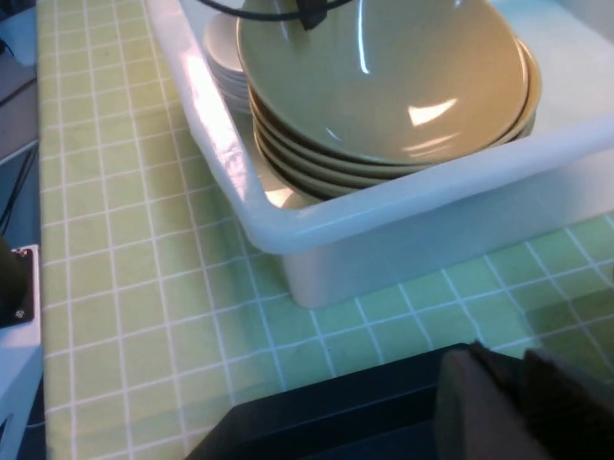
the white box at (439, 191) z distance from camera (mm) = 366
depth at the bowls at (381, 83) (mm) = 505
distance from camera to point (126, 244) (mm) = 530
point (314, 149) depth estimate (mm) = 417
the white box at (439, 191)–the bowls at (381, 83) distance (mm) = 174
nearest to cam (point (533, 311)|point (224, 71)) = point (533, 311)
